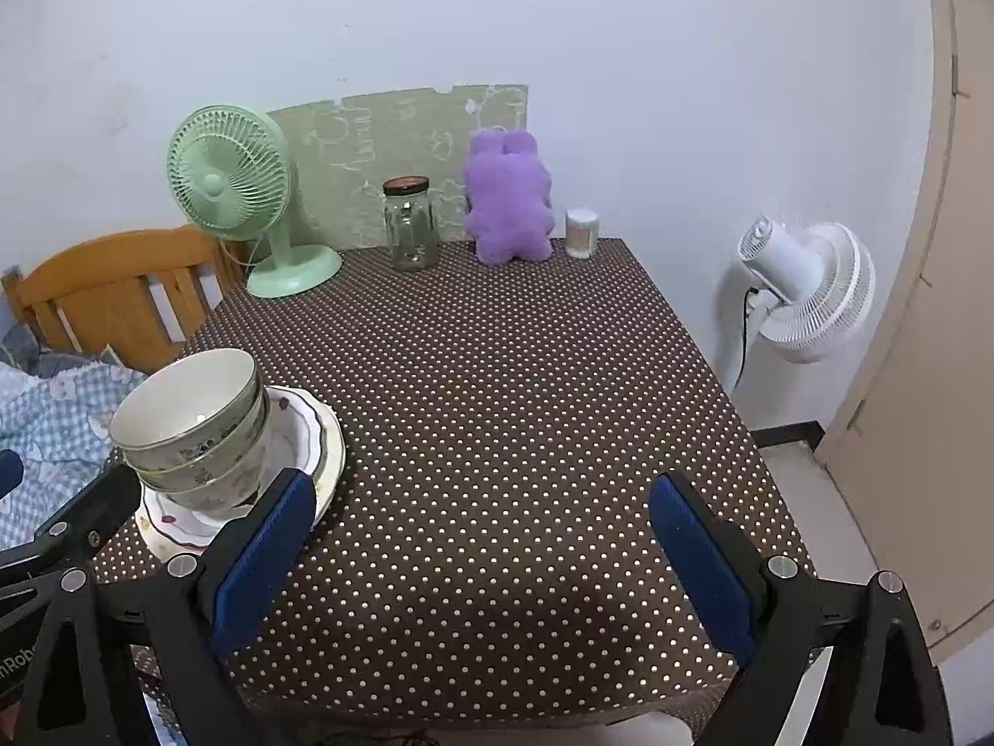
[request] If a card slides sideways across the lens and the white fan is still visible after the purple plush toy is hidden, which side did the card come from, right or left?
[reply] left
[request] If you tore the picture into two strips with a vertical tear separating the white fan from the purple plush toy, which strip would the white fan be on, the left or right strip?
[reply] right
